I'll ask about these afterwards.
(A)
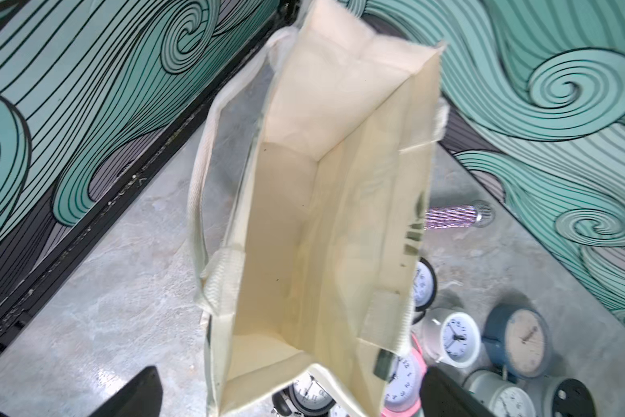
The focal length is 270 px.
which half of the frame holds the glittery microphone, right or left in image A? right
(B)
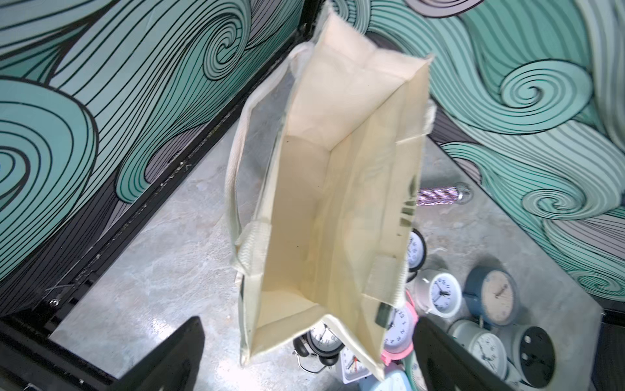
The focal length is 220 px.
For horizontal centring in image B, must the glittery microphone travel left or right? left
